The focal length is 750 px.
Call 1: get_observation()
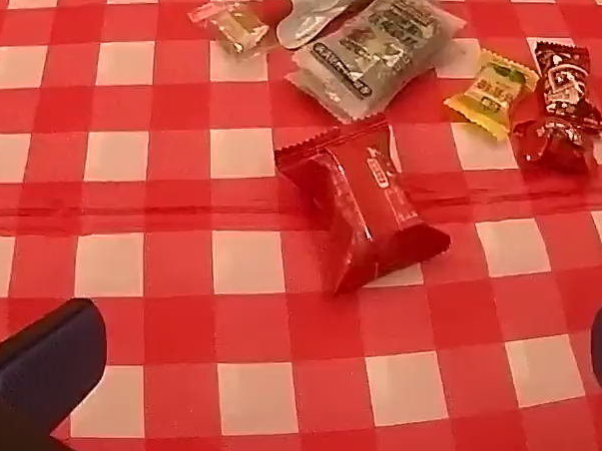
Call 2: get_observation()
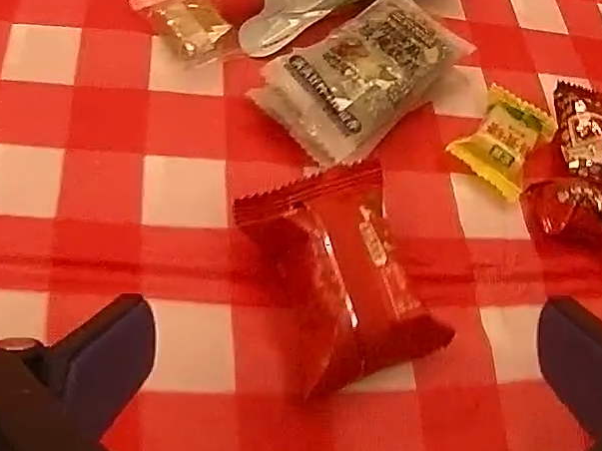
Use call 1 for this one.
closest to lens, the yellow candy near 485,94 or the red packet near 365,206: red packet
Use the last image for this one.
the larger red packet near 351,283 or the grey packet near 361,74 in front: larger red packet
